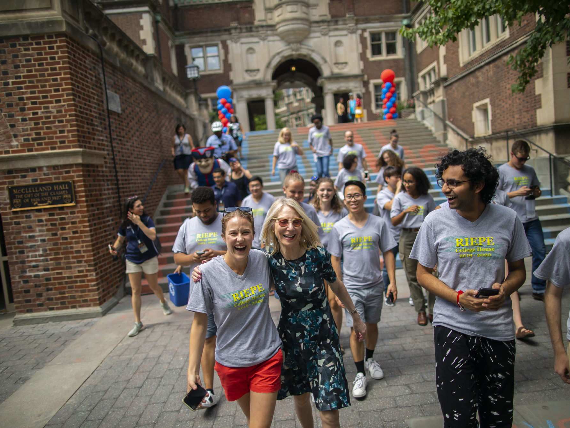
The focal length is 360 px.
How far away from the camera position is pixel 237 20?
23.6 meters

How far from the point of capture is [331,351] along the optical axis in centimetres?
241

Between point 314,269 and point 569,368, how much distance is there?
162cm

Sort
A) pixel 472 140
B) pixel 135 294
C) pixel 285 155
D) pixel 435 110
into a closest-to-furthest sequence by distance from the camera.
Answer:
pixel 135 294 → pixel 285 155 → pixel 472 140 → pixel 435 110

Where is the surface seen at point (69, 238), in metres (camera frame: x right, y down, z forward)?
(-3.60, 0.41, 6.13)

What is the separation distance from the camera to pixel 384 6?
23718 mm

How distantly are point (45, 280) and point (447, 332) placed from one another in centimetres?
642

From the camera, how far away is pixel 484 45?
1294 cm

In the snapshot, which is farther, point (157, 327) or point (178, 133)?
point (178, 133)

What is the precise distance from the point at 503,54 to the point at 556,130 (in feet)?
12.1

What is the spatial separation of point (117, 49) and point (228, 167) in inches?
165

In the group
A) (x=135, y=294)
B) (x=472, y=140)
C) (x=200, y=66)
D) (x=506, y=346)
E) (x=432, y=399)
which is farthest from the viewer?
(x=200, y=66)

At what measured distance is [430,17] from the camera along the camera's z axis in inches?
203

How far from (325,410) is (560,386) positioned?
2.40 metres

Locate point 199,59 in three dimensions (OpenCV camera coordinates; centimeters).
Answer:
(-565, -1023, 2397)

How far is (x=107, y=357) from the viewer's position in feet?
15.0

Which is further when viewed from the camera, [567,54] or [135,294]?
[567,54]

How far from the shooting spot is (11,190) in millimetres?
5995

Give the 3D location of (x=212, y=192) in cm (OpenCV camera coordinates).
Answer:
(-77, -23, 388)

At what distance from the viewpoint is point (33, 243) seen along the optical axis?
6112mm

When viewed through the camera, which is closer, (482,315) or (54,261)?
(482,315)

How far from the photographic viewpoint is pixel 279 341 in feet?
8.07

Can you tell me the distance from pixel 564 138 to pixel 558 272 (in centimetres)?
942
